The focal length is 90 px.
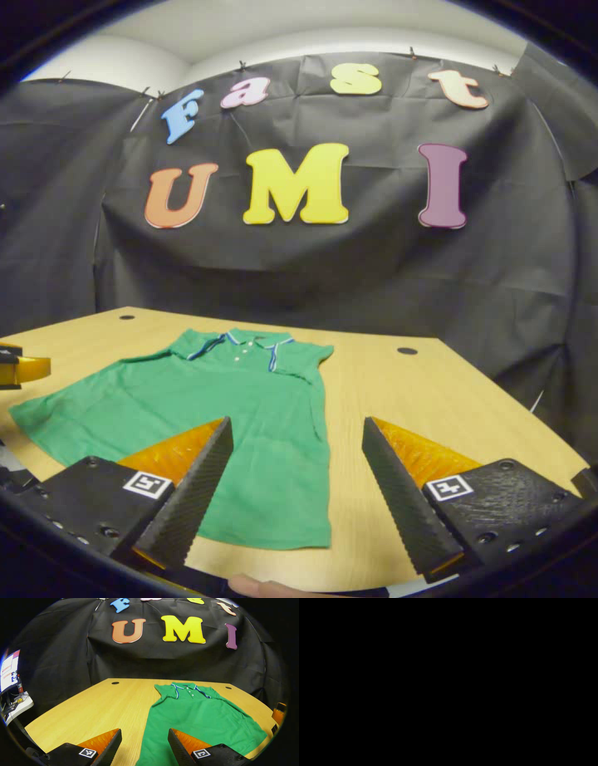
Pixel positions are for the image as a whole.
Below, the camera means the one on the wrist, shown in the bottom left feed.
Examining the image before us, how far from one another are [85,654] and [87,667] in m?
0.14

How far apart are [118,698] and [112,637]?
609 millimetres

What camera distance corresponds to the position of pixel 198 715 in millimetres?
250

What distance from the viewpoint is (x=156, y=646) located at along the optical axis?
640 mm

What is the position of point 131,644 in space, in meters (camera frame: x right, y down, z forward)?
(-0.136, -0.340, 0.643)

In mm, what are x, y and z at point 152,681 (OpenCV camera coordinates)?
(21, -6, 637)

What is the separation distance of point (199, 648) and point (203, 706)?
515 mm

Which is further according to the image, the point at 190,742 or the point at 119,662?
the point at 119,662

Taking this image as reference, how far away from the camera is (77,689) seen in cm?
58.0

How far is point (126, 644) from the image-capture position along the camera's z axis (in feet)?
2.11

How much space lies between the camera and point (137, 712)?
29.5cm

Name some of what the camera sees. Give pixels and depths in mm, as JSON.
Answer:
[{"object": "green polo shirt", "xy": [197, 720], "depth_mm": 229}, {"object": "wooden table", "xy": [101, 709], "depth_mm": 289}]

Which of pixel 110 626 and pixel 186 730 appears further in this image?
pixel 110 626

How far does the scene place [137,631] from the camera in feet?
2.02

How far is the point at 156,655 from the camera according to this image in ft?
2.14

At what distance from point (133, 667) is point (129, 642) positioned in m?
0.24

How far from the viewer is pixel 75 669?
1.815 feet

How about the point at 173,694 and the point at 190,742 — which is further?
the point at 173,694
